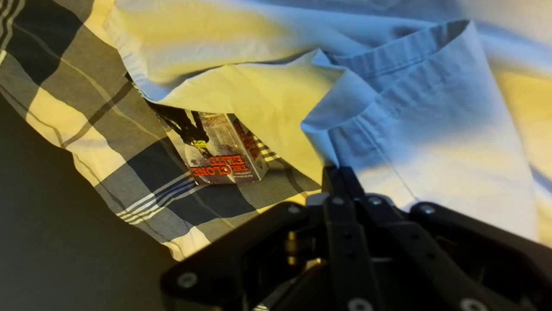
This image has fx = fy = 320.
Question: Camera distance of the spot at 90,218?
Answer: 96.7 cm

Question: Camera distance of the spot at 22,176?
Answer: 97.1 cm

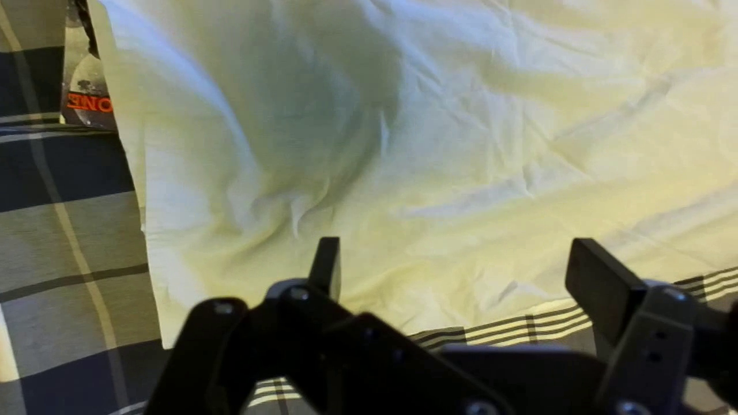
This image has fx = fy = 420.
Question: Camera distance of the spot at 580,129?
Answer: 39.1 cm

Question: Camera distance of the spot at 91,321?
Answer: 42.2 cm

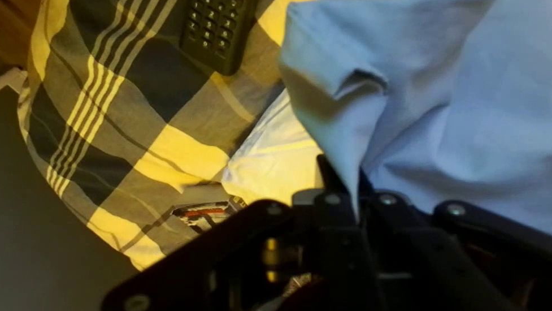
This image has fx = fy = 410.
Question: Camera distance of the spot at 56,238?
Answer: 164.1 cm

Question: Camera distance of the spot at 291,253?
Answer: 12.4 cm

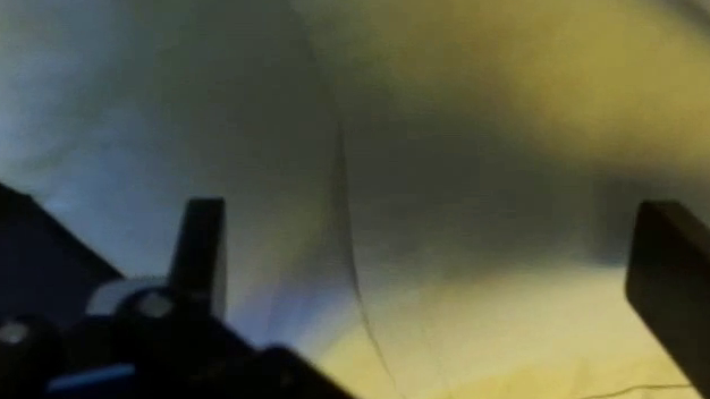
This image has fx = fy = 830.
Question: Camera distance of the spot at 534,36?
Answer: 17.1 cm

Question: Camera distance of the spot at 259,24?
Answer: 18.3 cm

